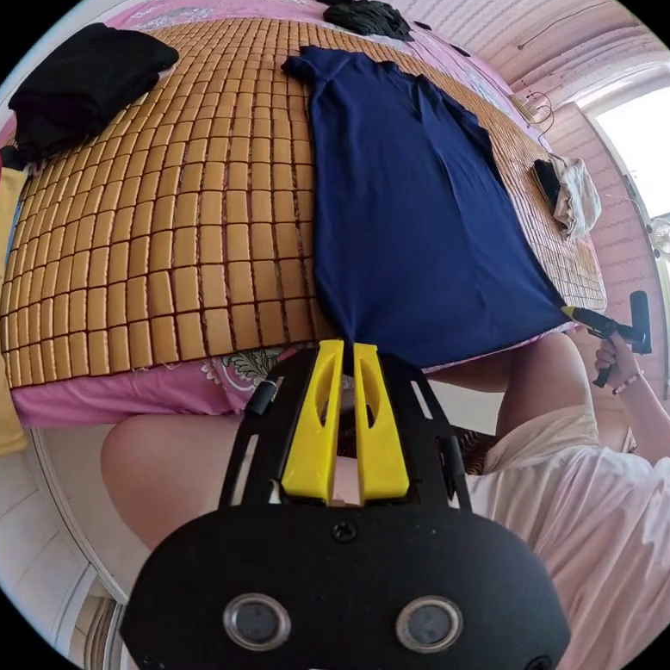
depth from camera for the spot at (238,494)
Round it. About 6 cm
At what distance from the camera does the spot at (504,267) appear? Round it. About 33 cm
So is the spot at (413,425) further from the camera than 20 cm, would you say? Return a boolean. False
